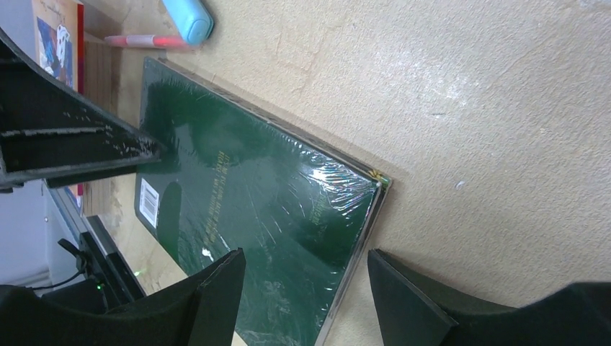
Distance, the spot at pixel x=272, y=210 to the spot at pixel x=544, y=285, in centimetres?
12.7 centimeters
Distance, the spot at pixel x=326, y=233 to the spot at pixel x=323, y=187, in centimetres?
2.3 centimeters
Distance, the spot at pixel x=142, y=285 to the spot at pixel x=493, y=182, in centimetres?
37.5 centimeters
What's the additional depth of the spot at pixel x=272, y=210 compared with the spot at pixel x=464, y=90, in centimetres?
6.0 centimeters
